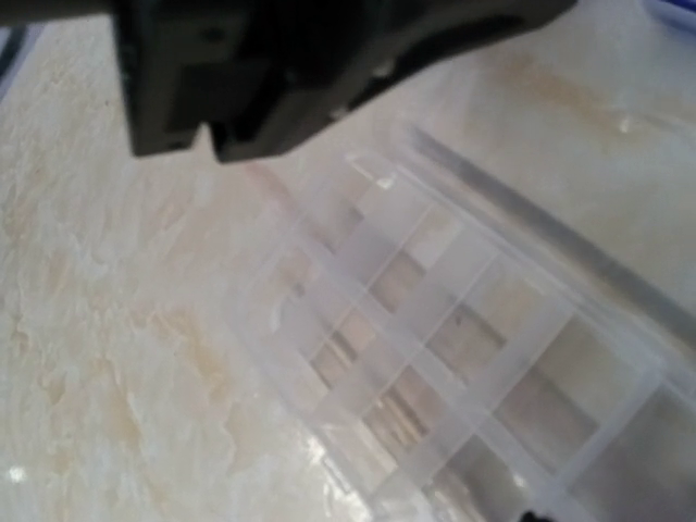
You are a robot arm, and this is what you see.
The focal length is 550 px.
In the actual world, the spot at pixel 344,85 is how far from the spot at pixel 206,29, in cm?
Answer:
2.8
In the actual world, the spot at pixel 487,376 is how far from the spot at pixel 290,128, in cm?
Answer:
7.4
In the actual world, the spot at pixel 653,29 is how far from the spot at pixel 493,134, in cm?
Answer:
5.1
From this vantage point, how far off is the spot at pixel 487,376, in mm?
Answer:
130
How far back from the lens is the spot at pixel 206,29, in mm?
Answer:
65
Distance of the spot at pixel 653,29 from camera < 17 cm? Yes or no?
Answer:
Yes
